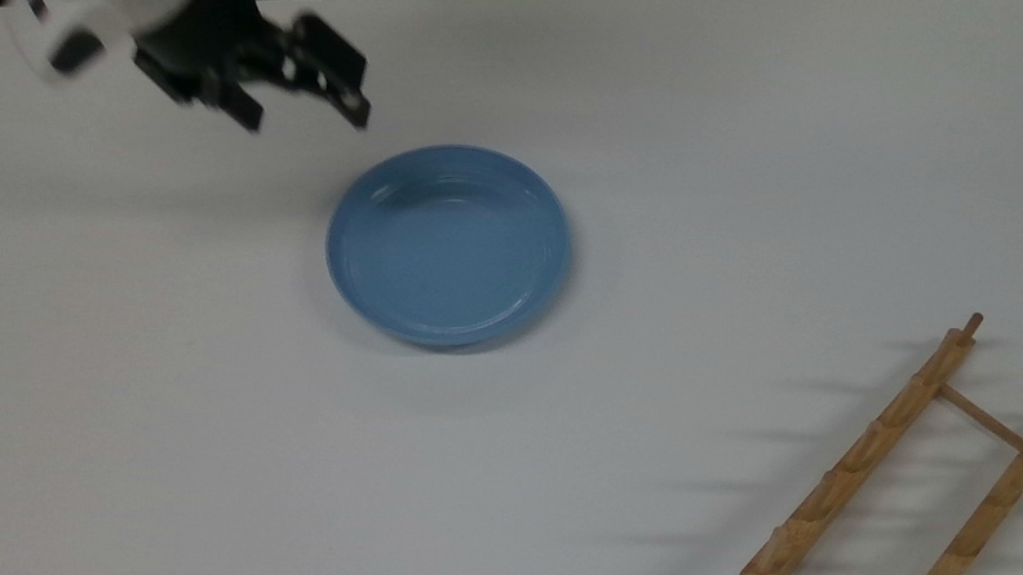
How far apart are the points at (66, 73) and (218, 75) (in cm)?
10.9
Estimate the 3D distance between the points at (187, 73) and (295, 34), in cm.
7.1
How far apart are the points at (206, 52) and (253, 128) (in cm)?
14.3
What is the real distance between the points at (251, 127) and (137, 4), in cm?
19.5
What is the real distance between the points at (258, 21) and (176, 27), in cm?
5.9
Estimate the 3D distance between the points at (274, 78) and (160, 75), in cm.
9.3
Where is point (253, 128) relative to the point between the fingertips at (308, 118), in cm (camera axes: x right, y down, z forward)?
-4.3, 0.5, 0.9
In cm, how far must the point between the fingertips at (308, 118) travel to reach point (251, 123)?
4.4
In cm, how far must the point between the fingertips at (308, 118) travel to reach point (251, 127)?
4.5
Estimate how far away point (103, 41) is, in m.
0.669
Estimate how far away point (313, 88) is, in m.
0.772
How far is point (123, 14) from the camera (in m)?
0.657
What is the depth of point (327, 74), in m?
0.751
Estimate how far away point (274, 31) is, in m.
0.739
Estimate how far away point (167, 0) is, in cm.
66.3
